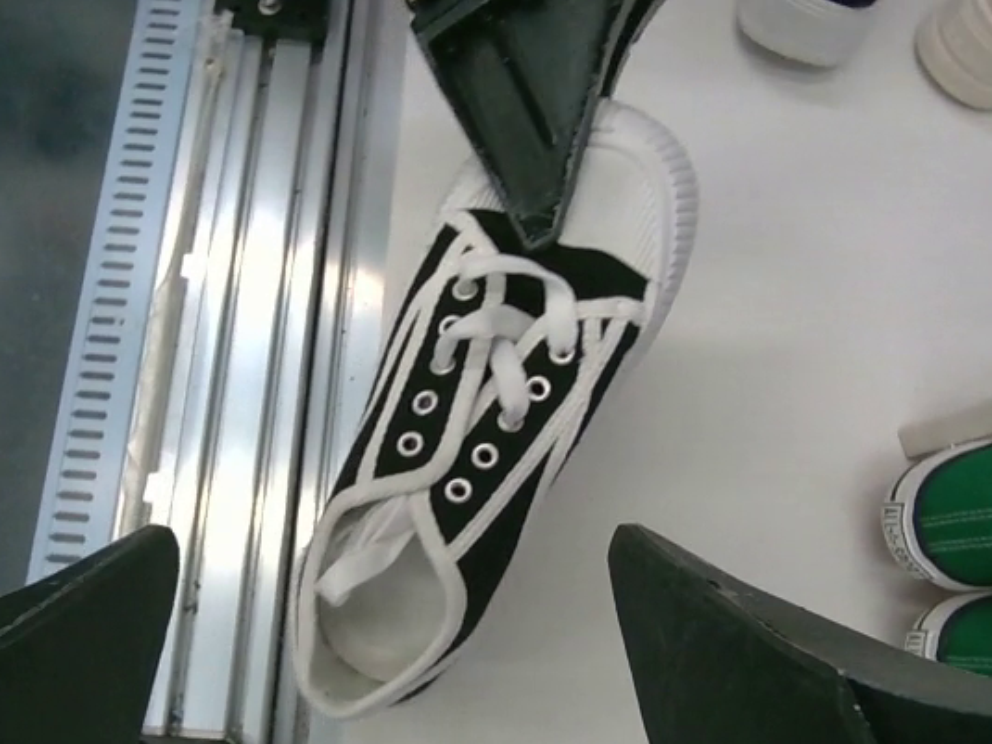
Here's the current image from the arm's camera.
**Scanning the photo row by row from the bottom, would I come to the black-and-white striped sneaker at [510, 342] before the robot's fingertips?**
No.

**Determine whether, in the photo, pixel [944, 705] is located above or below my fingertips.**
Pixel [944, 705] appears below the fingertips in the photo.

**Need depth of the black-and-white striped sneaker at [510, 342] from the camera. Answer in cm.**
It's about 25.0 centimeters away.

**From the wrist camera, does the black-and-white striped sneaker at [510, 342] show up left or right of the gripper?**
Easy: right.

